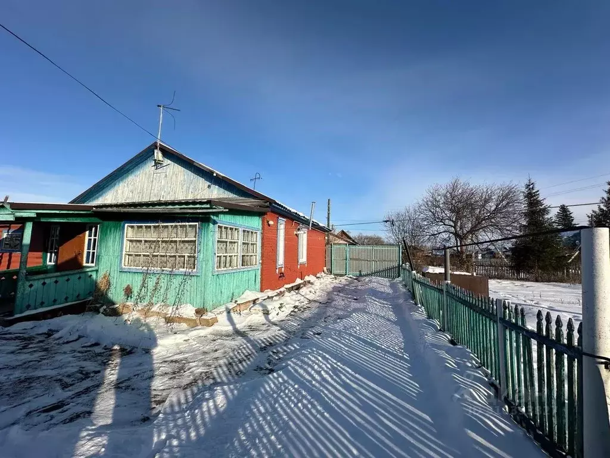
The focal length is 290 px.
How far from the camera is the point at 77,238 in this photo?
956 centimetres

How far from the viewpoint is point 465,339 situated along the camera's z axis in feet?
15.9

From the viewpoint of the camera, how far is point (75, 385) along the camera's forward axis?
4133 millimetres

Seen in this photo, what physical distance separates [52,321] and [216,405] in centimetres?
602

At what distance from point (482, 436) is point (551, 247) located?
29.8 m

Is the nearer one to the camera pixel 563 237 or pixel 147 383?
pixel 147 383

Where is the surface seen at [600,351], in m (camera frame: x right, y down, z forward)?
(2.06, 0.85, 2.00)

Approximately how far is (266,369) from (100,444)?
2325 mm

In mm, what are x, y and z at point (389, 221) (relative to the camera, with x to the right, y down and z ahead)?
(8836, -775, 29906)

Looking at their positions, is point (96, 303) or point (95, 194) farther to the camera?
point (95, 194)

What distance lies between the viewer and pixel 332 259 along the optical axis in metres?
22.1

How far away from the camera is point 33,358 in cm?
504

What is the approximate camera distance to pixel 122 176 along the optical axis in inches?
475

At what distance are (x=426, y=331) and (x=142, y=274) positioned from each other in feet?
24.9

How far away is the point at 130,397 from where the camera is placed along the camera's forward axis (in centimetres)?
380

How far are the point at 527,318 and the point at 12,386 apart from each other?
460 inches

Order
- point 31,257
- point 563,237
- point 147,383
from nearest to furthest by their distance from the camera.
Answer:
point 147,383
point 31,257
point 563,237

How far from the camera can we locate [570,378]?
2.25 meters

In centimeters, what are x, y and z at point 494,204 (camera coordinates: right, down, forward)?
(1700, -216, 2575)

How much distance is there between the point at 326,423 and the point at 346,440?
12.3 inches

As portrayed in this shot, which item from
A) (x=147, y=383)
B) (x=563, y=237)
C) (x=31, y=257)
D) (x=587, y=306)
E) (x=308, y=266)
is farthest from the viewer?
(x=563, y=237)

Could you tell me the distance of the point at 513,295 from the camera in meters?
13.3

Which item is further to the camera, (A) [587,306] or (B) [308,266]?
(B) [308,266]
